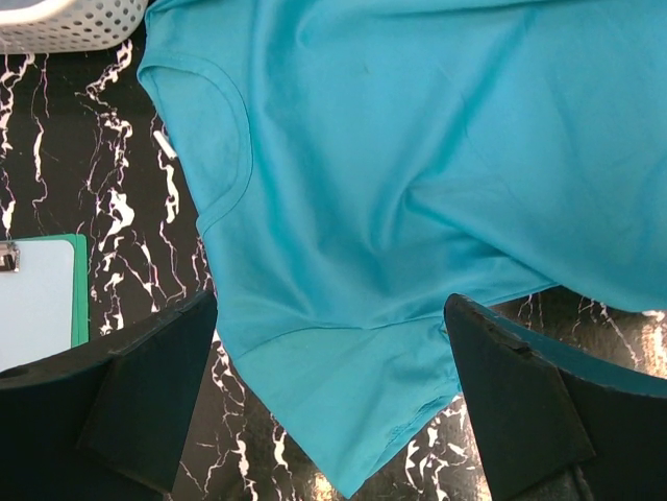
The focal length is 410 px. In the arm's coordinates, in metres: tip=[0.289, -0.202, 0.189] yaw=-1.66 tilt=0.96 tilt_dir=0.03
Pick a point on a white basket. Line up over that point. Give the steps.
White basket: at (33, 25)
Spot straight below the gripper: (367, 298)
Gap right in the image ≈ -0.263 m
Gap up in the image ≈ 0.211 m
Image right, in the arm's axes = (cos(yaw), sin(yaw)) = (cos(-1.66), sin(-1.66)) = (-0.089, -0.996)
Image up, in the arm's axes = (-sin(yaw), cos(yaw)) = (0.996, -0.089)
Move = gap right × image right + gap up × image up = -0.263 × (-0.089, -0.996) + 0.211 × (0.996, -0.089) = (0.234, 0.243) m
Target = tip + move = (0.289, -0.202) + (0.234, 0.243) = (0.523, 0.041) m
Distance to move = √(0.234² + 0.243²) = 0.337 m
Already lined up (within 0.02 m)? 0.337 ≥ 0.02, so no
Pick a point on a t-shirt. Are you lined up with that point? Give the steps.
T-shirt: at (388, 156)
Spot straight below the gripper: (367, 298)
Gap right in the image ≈ 0.015 m
Gap up in the image ≈ 0.112 m
Image right, in the arm's axes = (cos(yaw), sin(yaw)) = (cos(-1.66), sin(-1.66)) = (-0.089, -0.996)
Image up, in the arm's axes = (-sin(yaw), cos(yaw)) = (0.996, -0.089)
Move = gap right × image right + gap up × image up = 0.015 × (-0.089, -0.996) + 0.112 × (0.996, -0.089) = (0.110, -0.025) m
Target = tip + move = (0.289, -0.202) + (0.110, -0.025) = (0.399, -0.227) m
Distance to move = √(0.110² + (-0.025)²) = 0.113 m
Lined up (within 0.02 m)? 0.113 ≥ 0.02, so no
